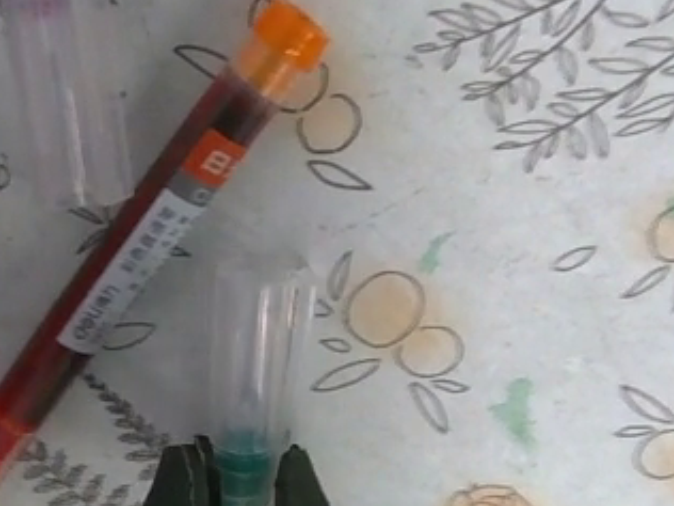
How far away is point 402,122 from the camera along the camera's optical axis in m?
0.131

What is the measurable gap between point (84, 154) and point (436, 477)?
76 mm

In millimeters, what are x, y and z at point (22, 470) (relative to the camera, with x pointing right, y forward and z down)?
(-55, 154, 38)

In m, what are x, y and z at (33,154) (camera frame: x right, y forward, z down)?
(-0.045, 0.135, -0.015)

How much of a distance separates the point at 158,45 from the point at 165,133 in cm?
1.2

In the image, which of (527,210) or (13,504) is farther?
(13,504)

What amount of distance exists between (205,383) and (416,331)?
0.035 metres

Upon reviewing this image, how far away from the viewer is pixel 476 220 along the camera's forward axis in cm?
13.5

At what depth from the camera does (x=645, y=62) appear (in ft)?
0.418

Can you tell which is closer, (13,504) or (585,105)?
(585,105)

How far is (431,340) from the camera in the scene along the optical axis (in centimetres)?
14.2

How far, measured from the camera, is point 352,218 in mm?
136

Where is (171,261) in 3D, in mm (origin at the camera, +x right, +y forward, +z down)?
(-25, 140, 1)

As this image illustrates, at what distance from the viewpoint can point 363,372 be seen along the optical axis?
0.144 metres

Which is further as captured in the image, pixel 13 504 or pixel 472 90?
pixel 13 504

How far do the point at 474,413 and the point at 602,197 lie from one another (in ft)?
0.126

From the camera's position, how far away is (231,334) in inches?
5.63

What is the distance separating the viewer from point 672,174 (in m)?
0.132

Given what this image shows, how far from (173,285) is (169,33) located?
3.7 cm

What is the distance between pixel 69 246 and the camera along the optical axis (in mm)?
139

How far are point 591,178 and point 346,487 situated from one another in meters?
0.063
